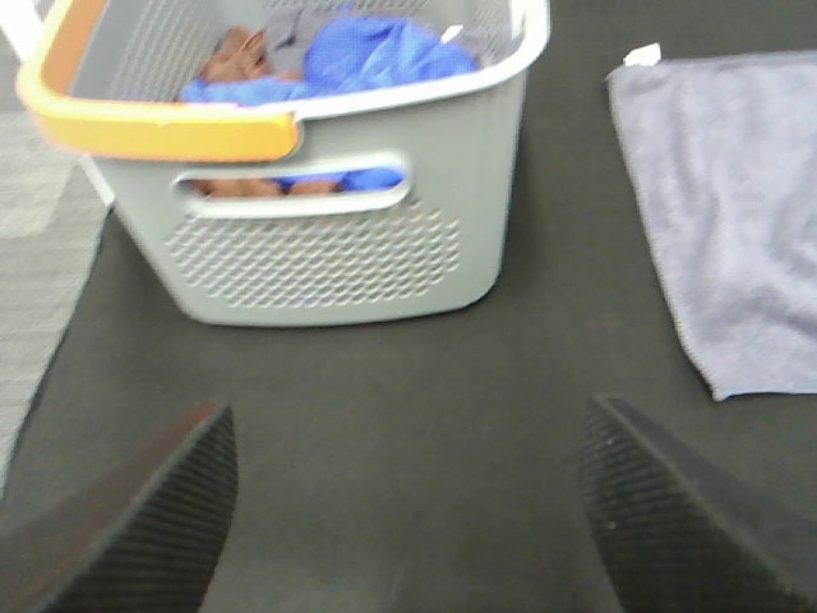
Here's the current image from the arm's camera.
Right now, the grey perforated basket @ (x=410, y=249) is 25 centimeters from the gripper tips.
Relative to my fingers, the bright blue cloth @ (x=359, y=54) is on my left.
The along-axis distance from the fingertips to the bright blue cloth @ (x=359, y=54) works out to 43 centimeters.
